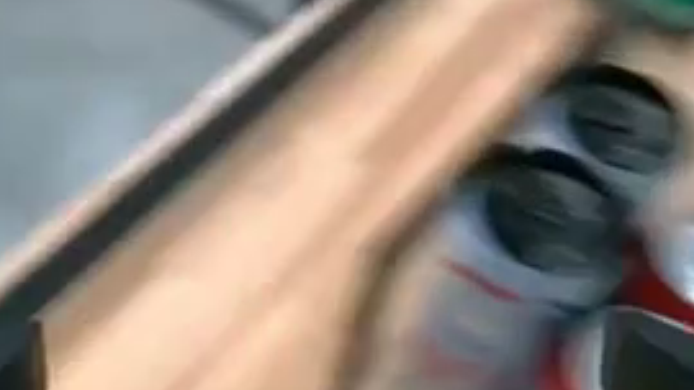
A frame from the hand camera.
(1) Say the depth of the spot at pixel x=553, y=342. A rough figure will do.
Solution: 32cm
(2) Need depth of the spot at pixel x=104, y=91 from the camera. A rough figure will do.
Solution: 176cm
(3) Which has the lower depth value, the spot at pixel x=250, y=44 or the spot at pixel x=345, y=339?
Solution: The spot at pixel x=345, y=339
